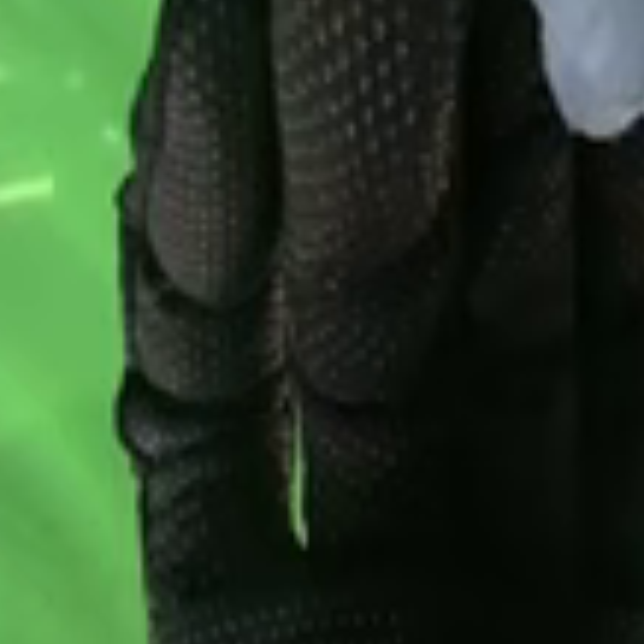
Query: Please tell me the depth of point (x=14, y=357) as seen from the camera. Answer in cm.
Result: The camera is separated from point (x=14, y=357) by 117.0 centimetres.
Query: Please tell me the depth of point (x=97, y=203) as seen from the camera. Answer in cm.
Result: The camera is separated from point (x=97, y=203) by 114.4 centimetres.
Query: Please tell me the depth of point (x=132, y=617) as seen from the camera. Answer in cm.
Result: The camera is separated from point (x=132, y=617) by 134.0 centimetres.
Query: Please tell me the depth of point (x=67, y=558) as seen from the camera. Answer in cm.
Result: The camera is separated from point (x=67, y=558) by 127.4 centimetres.
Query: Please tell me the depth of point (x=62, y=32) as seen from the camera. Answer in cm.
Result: The camera is separated from point (x=62, y=32) by 107.2 centimetres.
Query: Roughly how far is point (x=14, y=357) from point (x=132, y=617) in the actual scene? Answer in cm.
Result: The actual distance between point (x=14, y=357) and point (x=132, y=617) is close to 35.4 centimetres.
